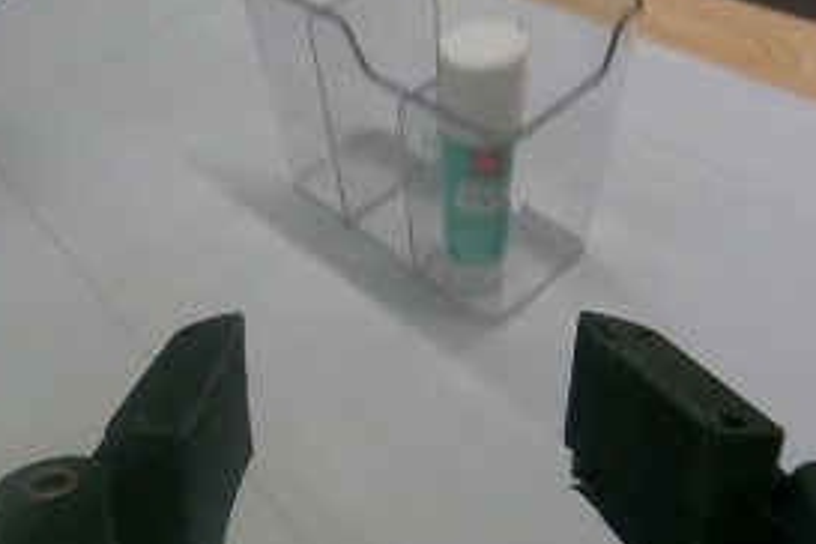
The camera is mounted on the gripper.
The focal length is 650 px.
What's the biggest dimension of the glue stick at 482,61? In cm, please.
about 9.0 centimetres

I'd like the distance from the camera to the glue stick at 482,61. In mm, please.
about 185 millimetres

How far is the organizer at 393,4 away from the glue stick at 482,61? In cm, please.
about 7.8 centimetres

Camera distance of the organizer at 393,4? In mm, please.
about 244 millimetres

